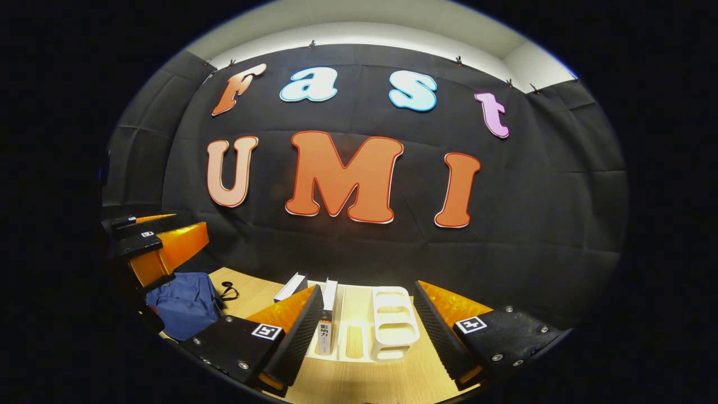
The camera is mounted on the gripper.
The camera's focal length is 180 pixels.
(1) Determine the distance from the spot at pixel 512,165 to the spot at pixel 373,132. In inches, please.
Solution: 25.1
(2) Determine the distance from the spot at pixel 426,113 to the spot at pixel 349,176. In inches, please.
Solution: 15.7
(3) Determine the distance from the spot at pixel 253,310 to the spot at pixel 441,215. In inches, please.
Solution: 31.0
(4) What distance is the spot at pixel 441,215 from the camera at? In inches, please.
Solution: 22.8
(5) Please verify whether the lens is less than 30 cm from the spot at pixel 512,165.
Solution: no
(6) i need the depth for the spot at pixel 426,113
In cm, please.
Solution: 55.9
